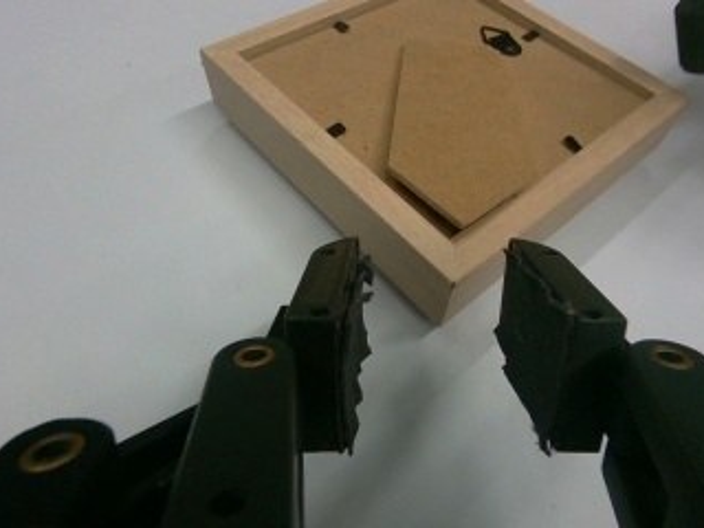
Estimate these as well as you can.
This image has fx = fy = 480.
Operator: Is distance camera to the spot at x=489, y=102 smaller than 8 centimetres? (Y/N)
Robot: N
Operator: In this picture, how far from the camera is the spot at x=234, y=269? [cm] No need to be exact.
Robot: 15
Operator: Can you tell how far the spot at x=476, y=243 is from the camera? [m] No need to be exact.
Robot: 0.12
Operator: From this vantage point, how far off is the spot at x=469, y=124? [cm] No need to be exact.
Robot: 15
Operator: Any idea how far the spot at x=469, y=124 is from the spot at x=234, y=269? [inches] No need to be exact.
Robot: 3
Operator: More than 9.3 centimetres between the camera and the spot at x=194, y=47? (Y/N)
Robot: Y
